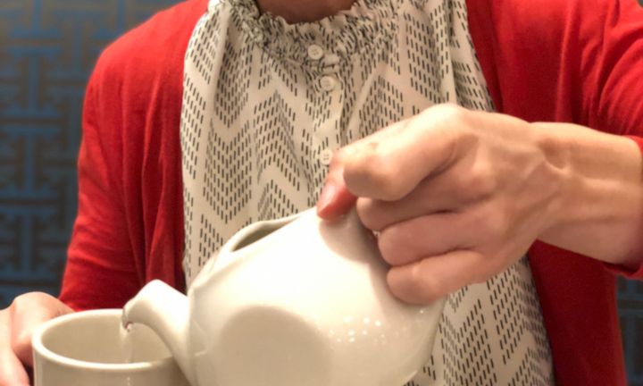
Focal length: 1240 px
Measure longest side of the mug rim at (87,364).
About 0.076 m, I think.
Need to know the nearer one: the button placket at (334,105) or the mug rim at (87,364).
It's the mug rim.
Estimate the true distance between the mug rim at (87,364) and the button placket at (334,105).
It comes to 0.376 m.
